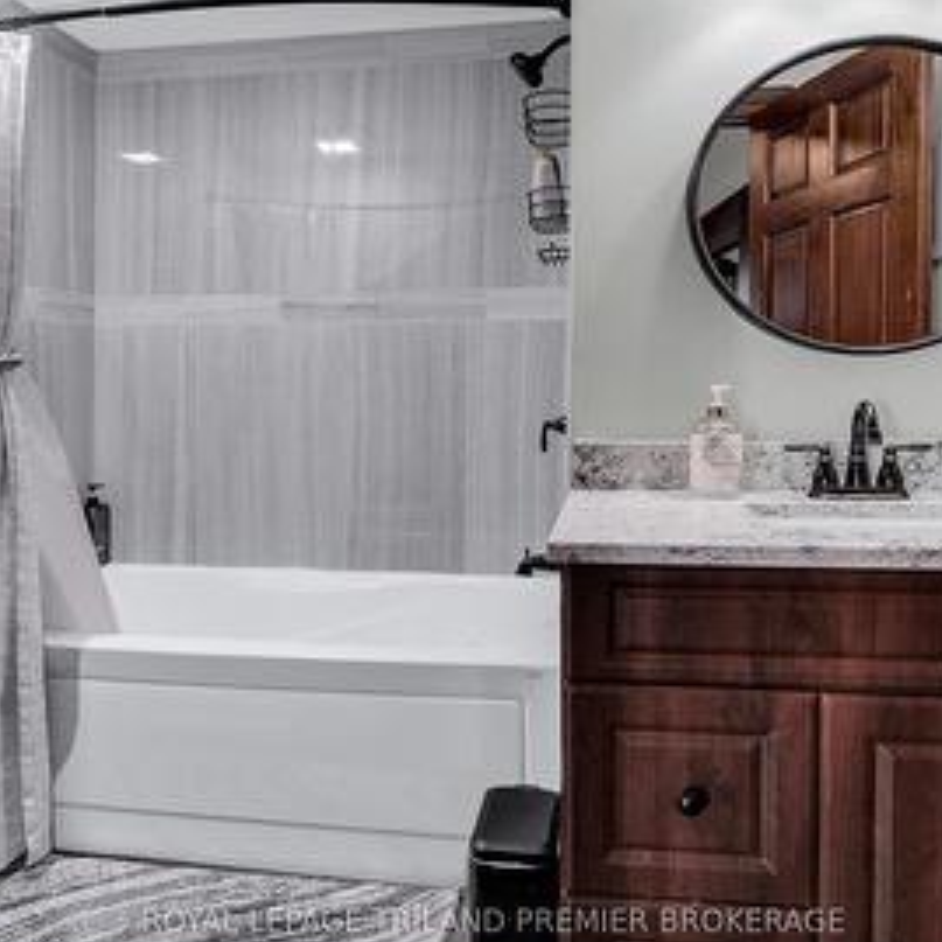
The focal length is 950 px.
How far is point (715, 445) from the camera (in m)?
1.899
